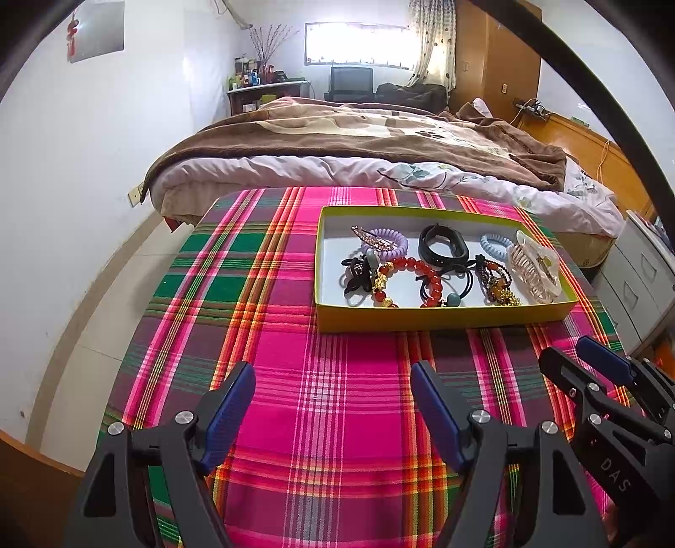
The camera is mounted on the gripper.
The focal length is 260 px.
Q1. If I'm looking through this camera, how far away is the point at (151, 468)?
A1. around 4.8 in

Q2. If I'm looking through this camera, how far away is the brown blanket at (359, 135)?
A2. around 31.9 in

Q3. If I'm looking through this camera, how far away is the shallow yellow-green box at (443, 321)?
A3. around 7.7 in

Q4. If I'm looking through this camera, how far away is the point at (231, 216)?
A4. around 13.3 in

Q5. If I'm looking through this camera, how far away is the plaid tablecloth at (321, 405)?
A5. around 6.6 in

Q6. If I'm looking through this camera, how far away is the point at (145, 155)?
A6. around 42.1 in

